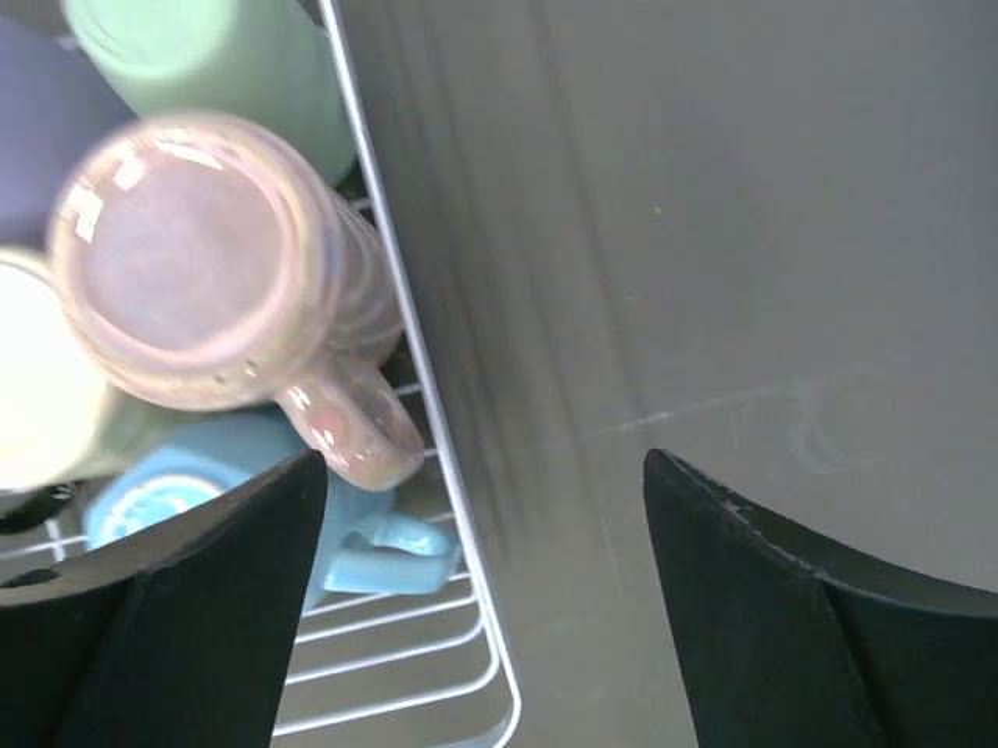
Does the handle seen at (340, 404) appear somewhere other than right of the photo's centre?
Yes
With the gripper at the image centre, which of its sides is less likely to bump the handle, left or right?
Right
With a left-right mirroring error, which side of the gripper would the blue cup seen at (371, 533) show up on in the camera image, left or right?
Right
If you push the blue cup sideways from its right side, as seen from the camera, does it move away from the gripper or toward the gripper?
Away from the gripper
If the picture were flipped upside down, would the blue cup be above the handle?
Yes
